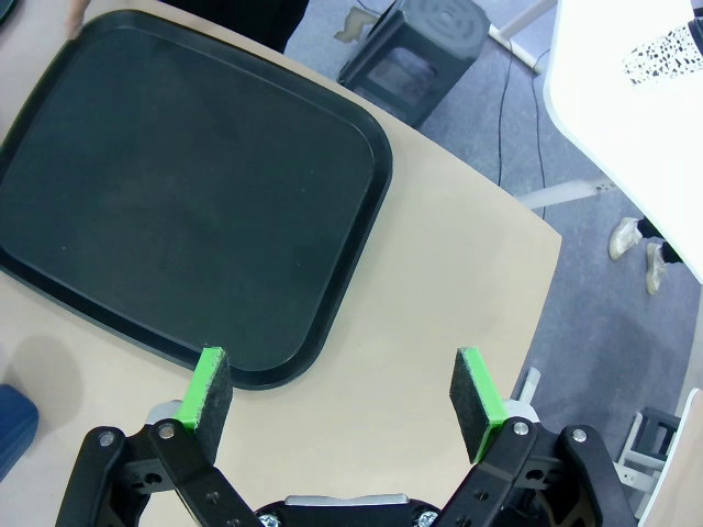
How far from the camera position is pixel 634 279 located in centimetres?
169.2

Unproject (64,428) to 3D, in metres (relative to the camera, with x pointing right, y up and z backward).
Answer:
(-0.257, -0.139, -0.268)

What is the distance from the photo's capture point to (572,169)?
5.218ft

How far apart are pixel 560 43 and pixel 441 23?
597mm

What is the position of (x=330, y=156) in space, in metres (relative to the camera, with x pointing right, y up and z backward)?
(-0.020, 0.105, -0.347)

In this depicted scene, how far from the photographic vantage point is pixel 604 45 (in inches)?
19.45

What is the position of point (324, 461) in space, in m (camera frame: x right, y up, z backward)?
(-0.026, -0.175, -0.341)

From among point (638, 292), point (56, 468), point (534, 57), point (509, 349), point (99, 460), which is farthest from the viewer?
point (638, 292)

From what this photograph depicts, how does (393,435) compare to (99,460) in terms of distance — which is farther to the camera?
(393,435)

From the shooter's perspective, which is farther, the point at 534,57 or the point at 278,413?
the point at 534,57

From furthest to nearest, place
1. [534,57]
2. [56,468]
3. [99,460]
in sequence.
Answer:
[534,57]
[56,468]
[99,460]

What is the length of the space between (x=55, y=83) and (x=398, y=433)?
0.47m

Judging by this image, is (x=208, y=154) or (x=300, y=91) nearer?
(x=208, y=154)

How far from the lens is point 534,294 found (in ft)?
1.38

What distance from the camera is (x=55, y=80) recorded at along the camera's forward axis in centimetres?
26.4

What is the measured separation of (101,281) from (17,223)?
104 mm

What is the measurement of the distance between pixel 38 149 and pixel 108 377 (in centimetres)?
21.3

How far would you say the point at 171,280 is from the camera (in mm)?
303

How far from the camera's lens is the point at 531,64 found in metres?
1.52

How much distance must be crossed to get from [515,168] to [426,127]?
0.42 meters

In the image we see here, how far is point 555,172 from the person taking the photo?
1.55 metres

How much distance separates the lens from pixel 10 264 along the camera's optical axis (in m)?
0.25

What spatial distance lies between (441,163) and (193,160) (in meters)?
0.24
